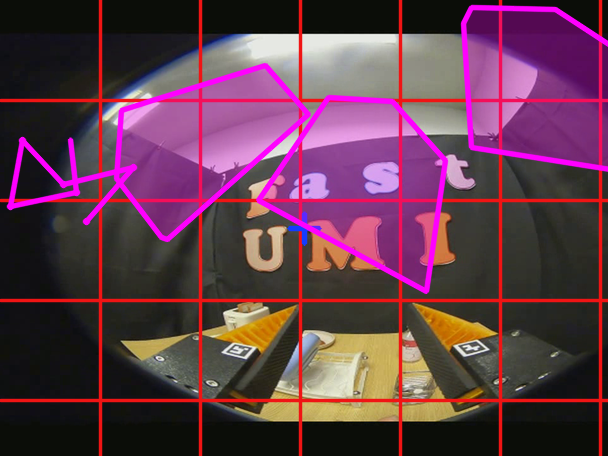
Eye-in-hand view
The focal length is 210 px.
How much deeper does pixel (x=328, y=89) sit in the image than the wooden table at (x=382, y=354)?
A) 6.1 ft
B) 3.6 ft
B

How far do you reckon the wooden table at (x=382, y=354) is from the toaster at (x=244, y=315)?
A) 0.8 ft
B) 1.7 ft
B

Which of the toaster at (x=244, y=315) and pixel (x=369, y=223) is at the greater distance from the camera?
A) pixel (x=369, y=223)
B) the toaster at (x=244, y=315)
A

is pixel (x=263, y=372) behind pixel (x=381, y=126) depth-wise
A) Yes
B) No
B

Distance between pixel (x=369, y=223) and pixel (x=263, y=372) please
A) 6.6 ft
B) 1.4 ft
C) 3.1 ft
C

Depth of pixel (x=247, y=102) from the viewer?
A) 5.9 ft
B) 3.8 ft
A

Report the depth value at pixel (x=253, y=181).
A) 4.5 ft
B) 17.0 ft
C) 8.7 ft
A

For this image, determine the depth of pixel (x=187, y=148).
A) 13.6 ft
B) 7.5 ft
B

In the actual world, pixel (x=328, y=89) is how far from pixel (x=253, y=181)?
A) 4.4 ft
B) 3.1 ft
A

